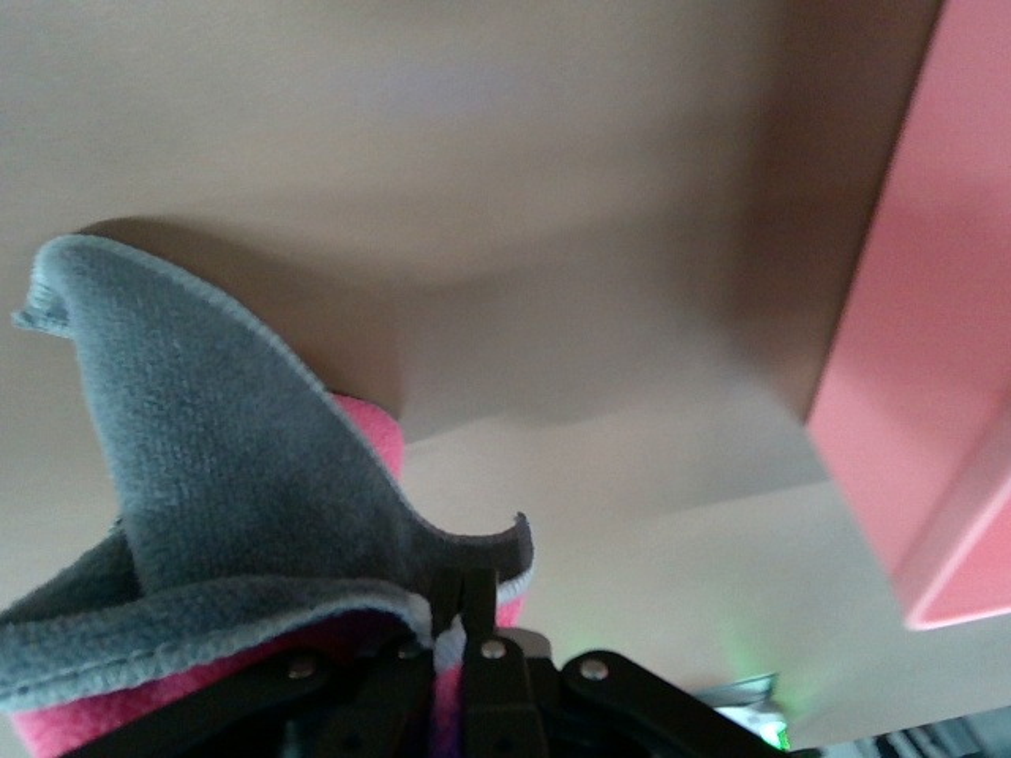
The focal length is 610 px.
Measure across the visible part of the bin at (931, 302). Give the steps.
Actual span ≈ 19.7 cm
Edge pixels: (909, 109), (909, 626)
Span in pixels = 626 - 109 = 517 px
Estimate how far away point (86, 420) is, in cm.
23.6
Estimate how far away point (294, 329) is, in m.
0.225
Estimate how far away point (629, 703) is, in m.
0.100
